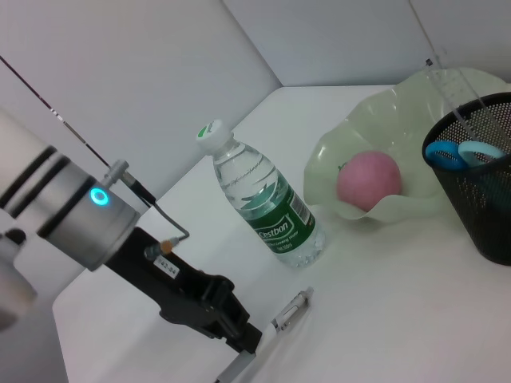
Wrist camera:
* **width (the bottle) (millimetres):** 59
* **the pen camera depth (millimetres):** 459
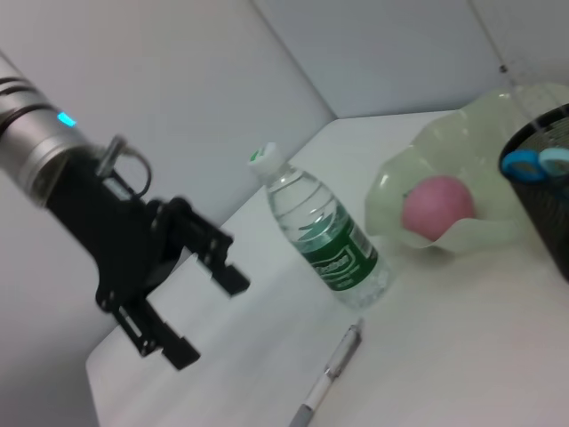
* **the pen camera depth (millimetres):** 462
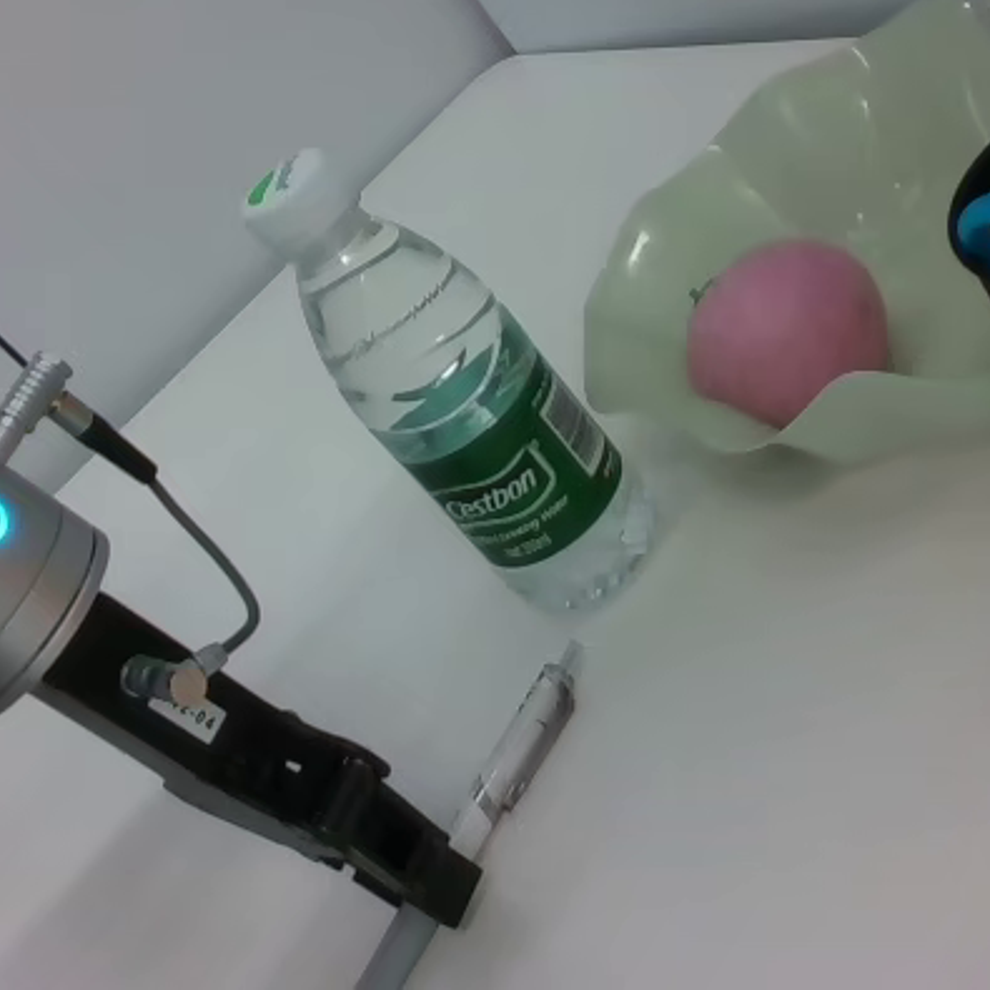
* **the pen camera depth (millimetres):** 471
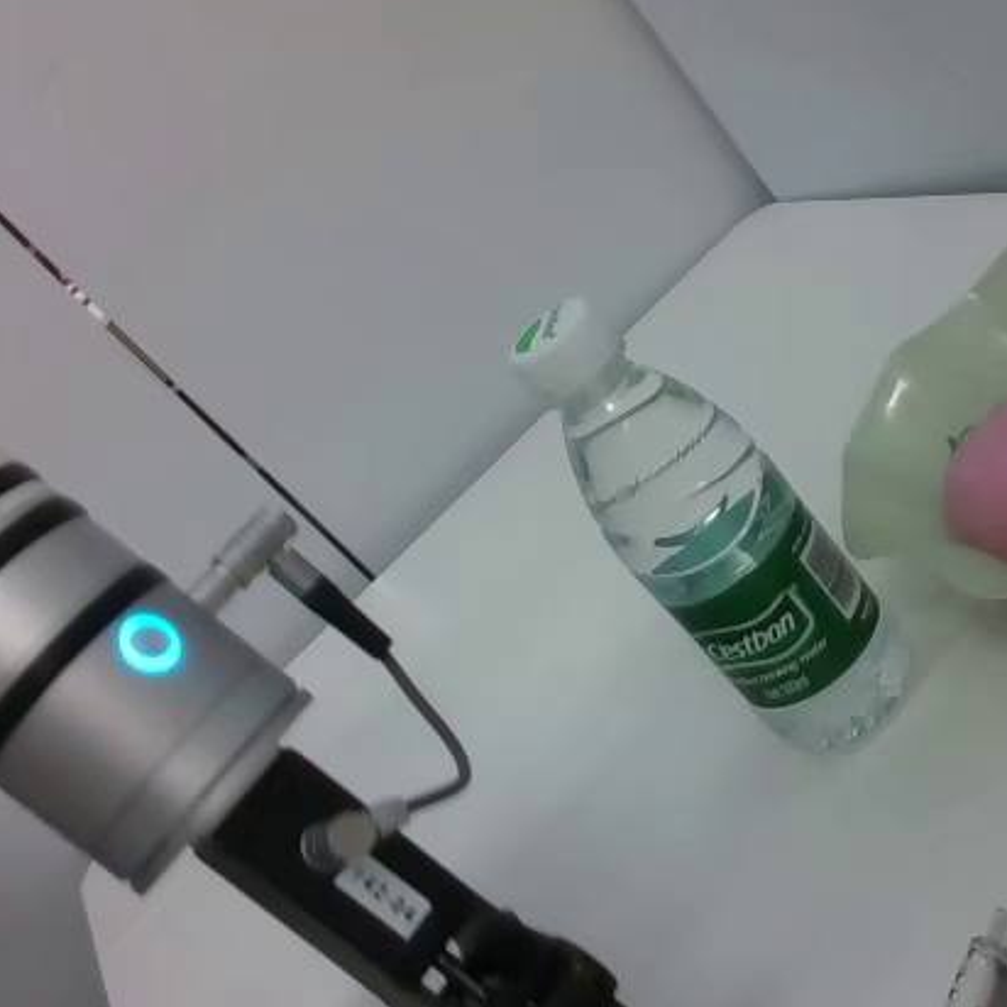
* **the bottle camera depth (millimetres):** 470
